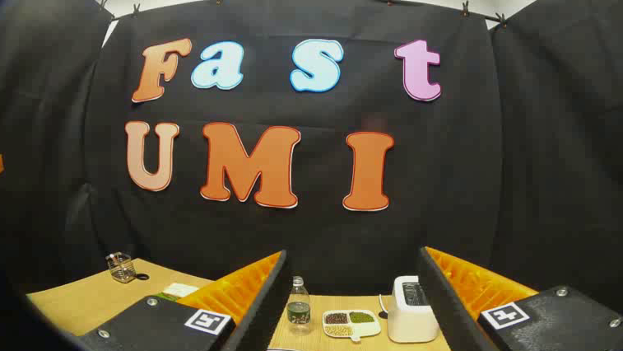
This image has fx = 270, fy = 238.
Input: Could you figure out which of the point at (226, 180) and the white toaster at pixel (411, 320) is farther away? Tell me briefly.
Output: Looks like the point at (226, 180).
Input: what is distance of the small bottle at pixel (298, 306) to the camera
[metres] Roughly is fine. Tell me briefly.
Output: That's 0.58 metres.
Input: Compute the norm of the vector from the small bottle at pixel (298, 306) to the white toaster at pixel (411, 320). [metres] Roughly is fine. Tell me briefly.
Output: Roughly 0.27 metres in a straight line.
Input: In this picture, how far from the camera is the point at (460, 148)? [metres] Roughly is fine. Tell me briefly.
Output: Approximately 0.85 metres.
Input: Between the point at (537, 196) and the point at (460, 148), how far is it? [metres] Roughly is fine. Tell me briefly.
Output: Roughly 0.36 metres in a straight line.
